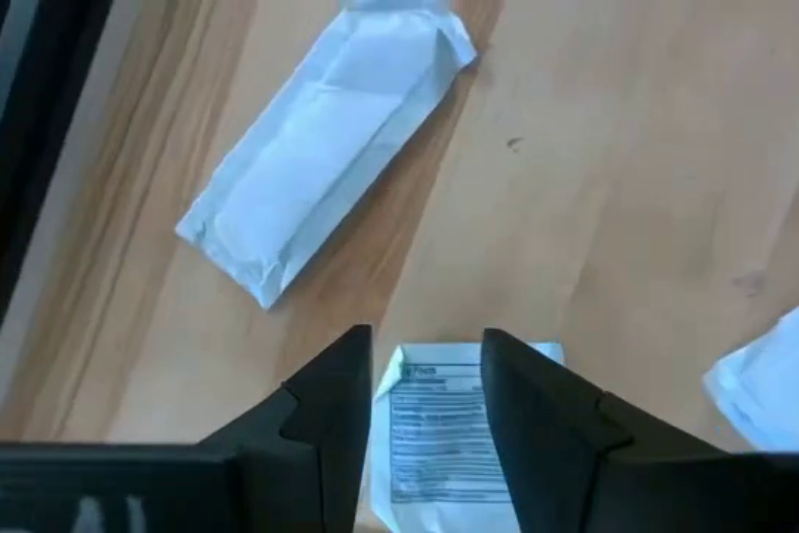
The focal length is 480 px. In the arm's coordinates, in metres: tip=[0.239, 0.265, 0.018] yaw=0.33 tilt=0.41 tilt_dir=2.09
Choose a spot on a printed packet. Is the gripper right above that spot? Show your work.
Printed packet: pixel (432, 387)
Going straight down, the gripper lands at: (436, 347)
Offset right in the picture ≈ 0.000 m
Offset up in the picture ≈ -0.010 m
Picture right, in the arm's axes = (cos(yaw), sin(yaw)) = (cos(0.33), sin(0.33)) = (0.946, 0.324)
Picture up, in the arm's axes = (-sin(yaw), cos(yaw)) = (-0.324, 0.946)
Move = offset right × picture right + offset up × picture up = 0.000 × (0.946, 0.324) + (-0.010) × (-0.324, 0.946) = (0.003, -0.009) m
Goal = tip + move = (0.239, 0.265) + (0.003, -0.009) = (0.242, 0.256) m
Length of the move = √(0.003² + (-0.009)²) = 0.009 m
Lined up (within 0.02 m)? 0.009 < 0.02, so yes
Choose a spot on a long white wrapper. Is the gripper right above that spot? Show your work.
Long white wrapper: pixel (323, 148)
Going straight down, the gripper lands at: (436, 347)
Offset right in the picture ≈ -0.027 m
Offset up in the picture ≈ 0.050 m
Picture right, in the arm's axes = (cos(yaw), sin(yaw)) = (cos(0.33), sin(0.33)) = (0.946, 0.324)
Picture up, in the arm's axes = (-sin(yaw), cos(yaw)) = (-0.324, 0.946)
Move = offset right × picture right + offset up × picture up = -0.027 × (0.946, 0.324) + 0.050 × (-0.324, 0.946) = (-0.042, 0.039) m
Goal = tip + move = (0.239, 0.265) + (-0.042, 0.039) = (0.197, 0.304) m
Length of the move = √((-0.042)² + 0.039²) = 0.057 m
Lined up (within 0.02 m)? 0.057 ≥ 0.02, so no
